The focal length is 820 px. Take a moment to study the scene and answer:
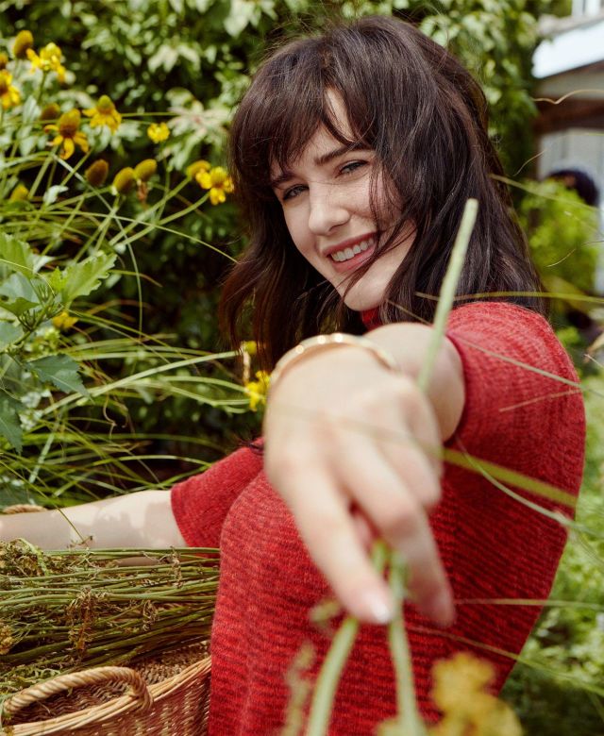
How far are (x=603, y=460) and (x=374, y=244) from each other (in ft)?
6.84

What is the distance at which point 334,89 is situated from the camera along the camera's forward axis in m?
1.06

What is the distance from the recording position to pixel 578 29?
17.9 ft

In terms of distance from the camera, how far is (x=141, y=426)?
95.7 inches

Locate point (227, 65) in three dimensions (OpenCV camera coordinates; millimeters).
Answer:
(-219, -893, 2418)

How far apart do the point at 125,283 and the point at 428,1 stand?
3.83ft

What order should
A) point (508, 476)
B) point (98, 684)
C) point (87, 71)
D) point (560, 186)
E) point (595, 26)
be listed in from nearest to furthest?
point (508, 476)
point (98, 684)
point (87, 71)
point (560, 186)
point (595, 26)

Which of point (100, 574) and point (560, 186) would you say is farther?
point (560, 186)

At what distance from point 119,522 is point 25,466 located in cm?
21

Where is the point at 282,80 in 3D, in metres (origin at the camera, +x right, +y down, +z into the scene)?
(-0.03, -0.39, 1.11)

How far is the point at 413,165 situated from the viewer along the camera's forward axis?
3.41 feet

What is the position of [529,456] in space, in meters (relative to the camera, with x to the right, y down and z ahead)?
(0.18, 0.07, 0.65)

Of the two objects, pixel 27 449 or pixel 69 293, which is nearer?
pixel 69 293

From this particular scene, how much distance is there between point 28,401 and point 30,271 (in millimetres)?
395

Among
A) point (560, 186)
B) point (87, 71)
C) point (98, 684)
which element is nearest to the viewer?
point (98, 684)

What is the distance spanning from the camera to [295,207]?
1161 millimetres

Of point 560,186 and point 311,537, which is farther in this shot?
point 560,186

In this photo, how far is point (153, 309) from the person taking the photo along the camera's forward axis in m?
2.47

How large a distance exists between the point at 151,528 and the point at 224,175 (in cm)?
69

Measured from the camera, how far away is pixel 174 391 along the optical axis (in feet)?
4.92

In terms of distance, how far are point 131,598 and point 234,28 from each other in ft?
5.89

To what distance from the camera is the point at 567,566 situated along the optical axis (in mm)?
2648

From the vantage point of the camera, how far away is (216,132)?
2.11m
